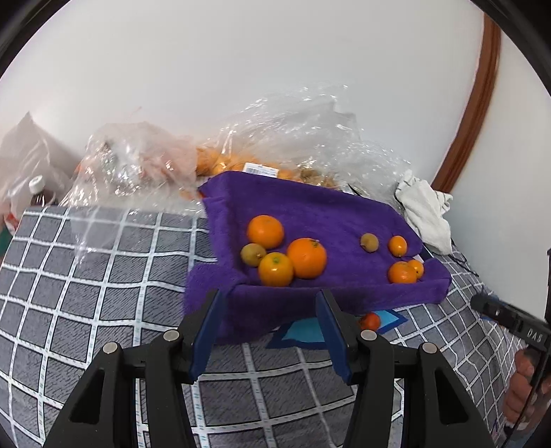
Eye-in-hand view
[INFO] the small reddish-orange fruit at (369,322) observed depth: 18.1 cm
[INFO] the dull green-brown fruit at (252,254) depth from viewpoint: 20.4 cm
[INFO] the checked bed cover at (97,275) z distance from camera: 14.7 cm
